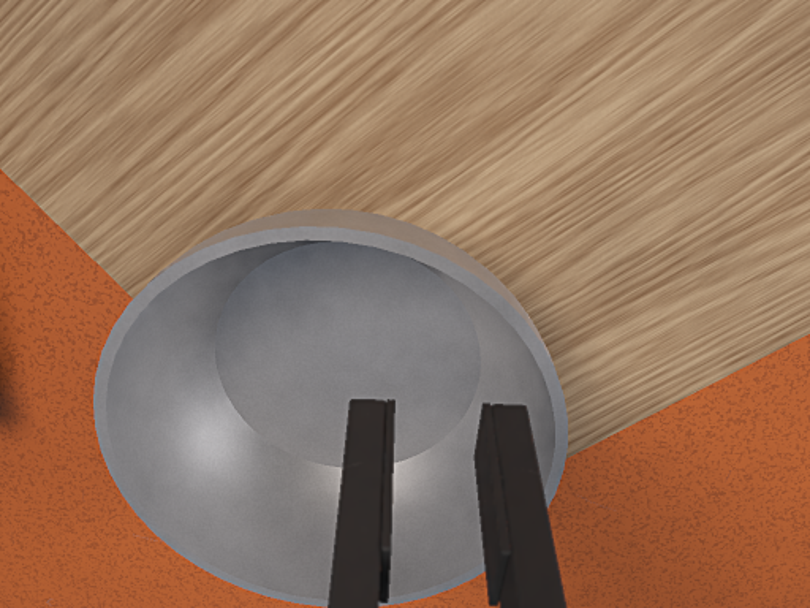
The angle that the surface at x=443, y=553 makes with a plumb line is 7 deg.
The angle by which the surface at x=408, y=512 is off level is 62 deg.
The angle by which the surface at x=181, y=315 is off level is 59 deg.
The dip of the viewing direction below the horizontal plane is 63 deg.
